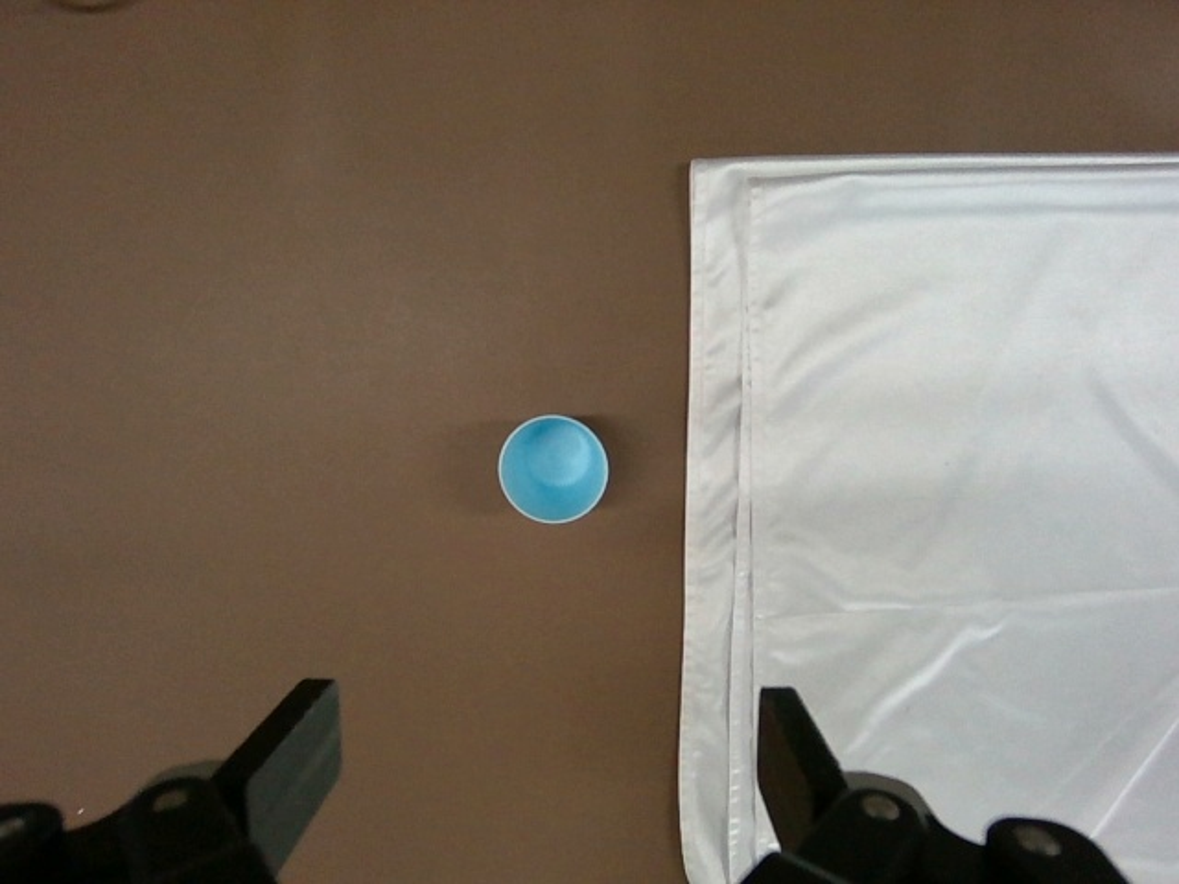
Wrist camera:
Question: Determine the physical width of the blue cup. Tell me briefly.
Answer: The breadth of the blue cup is about 3.2 inches.

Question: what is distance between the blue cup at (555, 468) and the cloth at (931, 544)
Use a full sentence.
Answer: A string stretched from the blue cup at (555, 468) to the cloth at (931, 544) would measure 12.5 inches.

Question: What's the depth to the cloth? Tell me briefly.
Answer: The depth of the cloth is 23.3 inches.

